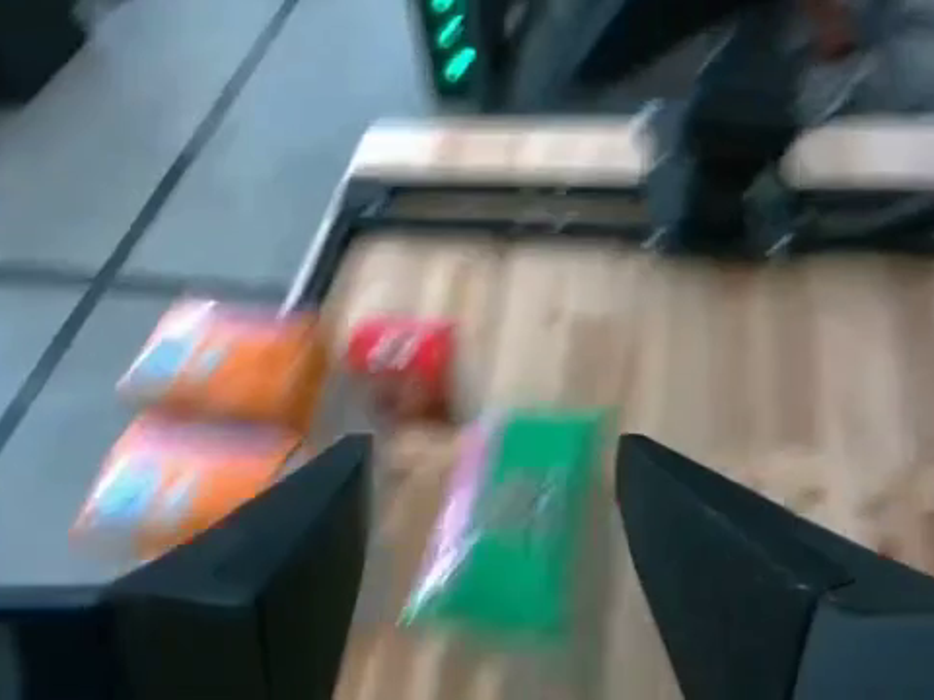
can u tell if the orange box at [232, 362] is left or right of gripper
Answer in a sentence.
To reach the orange box at [232, 362], the hand has to go left.
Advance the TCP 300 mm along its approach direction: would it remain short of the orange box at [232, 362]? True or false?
False
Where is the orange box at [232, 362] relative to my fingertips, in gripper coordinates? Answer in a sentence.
In the end effector's own frame, reaching the orange box at [232, 362] takes a move of 85 mm to the left, 22 mm down and 108 mm forward.
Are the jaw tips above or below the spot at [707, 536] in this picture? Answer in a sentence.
The jaw tips appear above the spot at [707, 536] in the picture.
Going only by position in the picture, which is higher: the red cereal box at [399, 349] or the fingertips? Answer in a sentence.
In the picture, the red cereal box at [399, 349] appears higher than the fingertips.
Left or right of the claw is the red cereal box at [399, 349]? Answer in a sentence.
To center on the red cereal box at [399, 349], the arm must translate left.
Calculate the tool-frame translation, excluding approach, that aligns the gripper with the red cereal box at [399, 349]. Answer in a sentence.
To line the gripper up with the red cereal box at [399, 349] in its own frame, it should move 43 mm to the left and 87 mm down.
